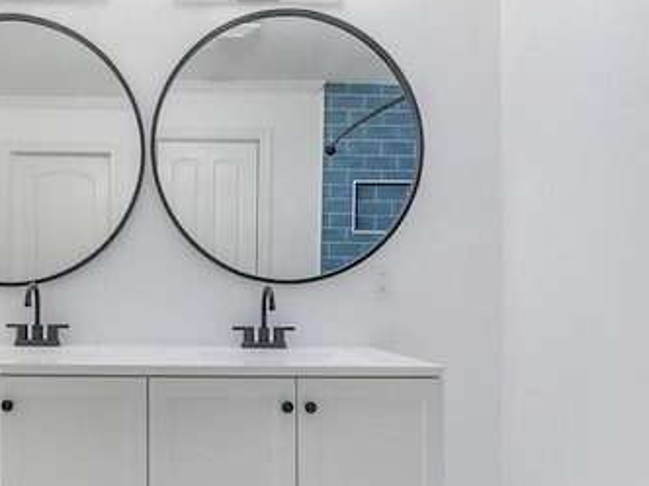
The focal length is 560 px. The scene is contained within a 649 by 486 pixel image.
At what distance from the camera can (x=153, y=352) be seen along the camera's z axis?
5.56 feet

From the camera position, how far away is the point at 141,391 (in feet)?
4.45

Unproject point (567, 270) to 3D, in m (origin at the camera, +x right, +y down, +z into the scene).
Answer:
(0.70, 0.09, 1.86)

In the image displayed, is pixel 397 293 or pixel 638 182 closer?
pixel 638 182

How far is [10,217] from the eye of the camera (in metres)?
1.79

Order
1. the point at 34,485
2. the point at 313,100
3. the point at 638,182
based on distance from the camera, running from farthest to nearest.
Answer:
the point at 313,100, the point at 638,182, the point at 34,485

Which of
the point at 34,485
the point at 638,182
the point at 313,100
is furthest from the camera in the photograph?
the point at 313,100

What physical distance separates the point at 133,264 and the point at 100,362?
0.58m

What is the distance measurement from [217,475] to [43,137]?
4.22ft

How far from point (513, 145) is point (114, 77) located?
141 centimetres

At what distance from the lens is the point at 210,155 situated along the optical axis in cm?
196

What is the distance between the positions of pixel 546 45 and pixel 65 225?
5.51ft

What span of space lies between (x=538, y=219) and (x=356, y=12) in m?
0.95

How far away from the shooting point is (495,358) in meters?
2.13

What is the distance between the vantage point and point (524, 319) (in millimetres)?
2039

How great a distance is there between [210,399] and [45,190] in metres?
1.00

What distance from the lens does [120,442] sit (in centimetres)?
133

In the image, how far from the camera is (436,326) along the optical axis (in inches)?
82.5

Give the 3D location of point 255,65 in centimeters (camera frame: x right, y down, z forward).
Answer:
(-26, -62, 202)

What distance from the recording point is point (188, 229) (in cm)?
193

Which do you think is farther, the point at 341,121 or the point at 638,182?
the point at 341,121

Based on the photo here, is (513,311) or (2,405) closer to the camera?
(2,405)

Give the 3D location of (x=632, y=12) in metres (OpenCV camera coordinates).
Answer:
(0.76, -0.57, 1.69)
